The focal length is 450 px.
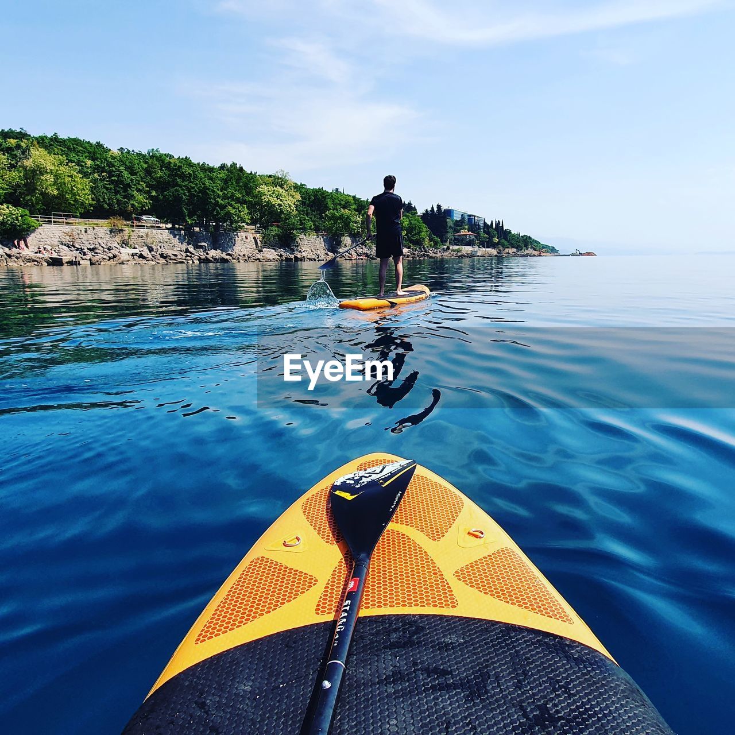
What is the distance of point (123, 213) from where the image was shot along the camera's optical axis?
56.2 m

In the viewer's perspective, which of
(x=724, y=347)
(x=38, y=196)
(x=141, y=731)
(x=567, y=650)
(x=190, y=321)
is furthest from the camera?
(x=38, y=196)

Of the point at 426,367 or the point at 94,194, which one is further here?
the point at 94,194

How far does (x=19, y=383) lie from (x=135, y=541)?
3698mm

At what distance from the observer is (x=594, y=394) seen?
15.8 ft

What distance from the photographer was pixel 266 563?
1.93 metres

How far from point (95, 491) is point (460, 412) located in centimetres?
307

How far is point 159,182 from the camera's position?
58094mm

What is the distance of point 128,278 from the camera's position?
76.3 ft

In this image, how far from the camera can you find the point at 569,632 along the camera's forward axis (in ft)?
5.13

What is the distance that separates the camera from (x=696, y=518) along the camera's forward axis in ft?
8.89

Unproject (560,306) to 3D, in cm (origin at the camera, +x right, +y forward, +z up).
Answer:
(506, 1187, 160)

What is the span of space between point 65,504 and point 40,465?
690 mm

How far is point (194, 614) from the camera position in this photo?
2.05m

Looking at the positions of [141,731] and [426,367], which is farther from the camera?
[426,367]

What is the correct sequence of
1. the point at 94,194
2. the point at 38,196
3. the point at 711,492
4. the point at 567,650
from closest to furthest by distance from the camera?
the point at 567,650 → the point at 711,492 → the point at 38,196 → the point at 94,194

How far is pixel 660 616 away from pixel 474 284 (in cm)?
1806

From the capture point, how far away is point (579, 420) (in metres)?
4.16

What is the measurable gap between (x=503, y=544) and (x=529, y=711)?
838 mm

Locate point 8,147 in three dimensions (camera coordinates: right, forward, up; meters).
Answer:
(-45.34, 57.25, 27.84)

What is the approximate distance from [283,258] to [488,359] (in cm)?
6128

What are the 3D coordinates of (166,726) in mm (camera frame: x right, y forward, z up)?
(-551, 1242, -984)

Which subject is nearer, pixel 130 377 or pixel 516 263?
pixel 130 377
